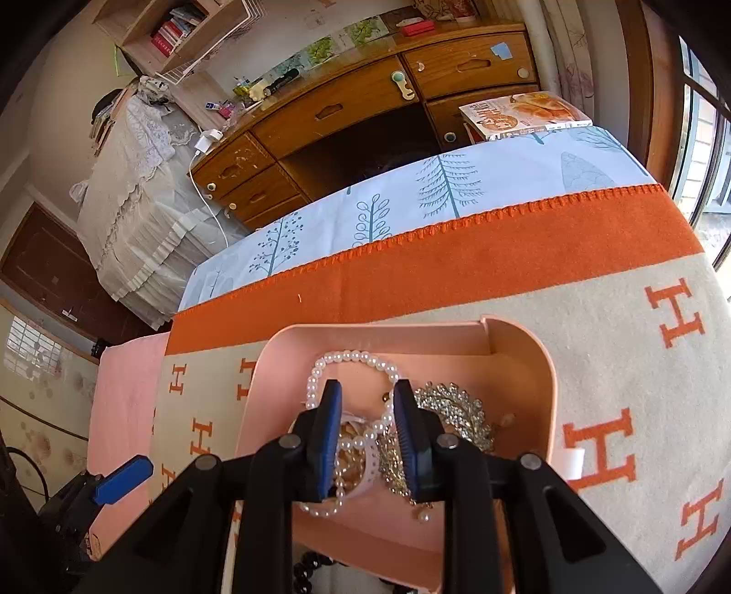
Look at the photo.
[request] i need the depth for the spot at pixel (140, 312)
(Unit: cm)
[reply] around 168.7 cm
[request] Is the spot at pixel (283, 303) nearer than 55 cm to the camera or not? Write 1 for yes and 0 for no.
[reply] 1
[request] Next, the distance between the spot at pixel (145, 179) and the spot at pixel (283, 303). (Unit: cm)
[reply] around 115.4 cm
